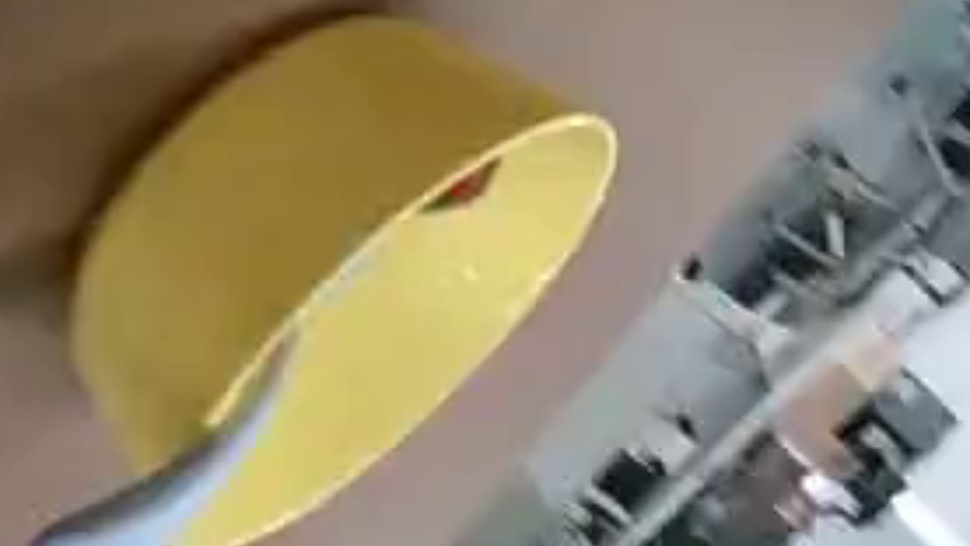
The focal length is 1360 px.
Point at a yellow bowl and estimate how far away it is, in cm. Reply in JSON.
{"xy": [330, 208], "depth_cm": 21.7}
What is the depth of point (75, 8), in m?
0.198
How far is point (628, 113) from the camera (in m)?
0.427
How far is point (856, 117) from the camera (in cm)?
533.5
